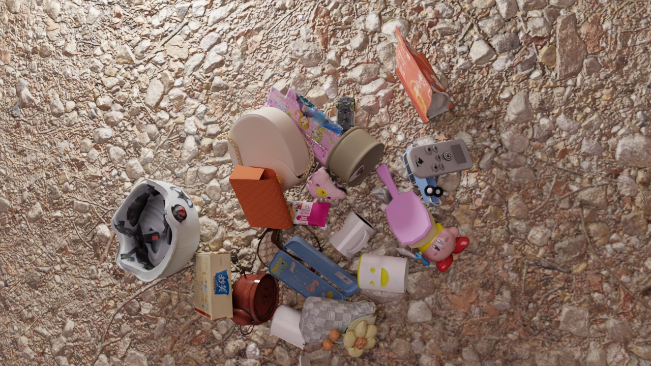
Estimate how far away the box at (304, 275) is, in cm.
110.0
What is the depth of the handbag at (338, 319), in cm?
104.6
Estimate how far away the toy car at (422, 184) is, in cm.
108.1
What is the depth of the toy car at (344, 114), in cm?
116.6
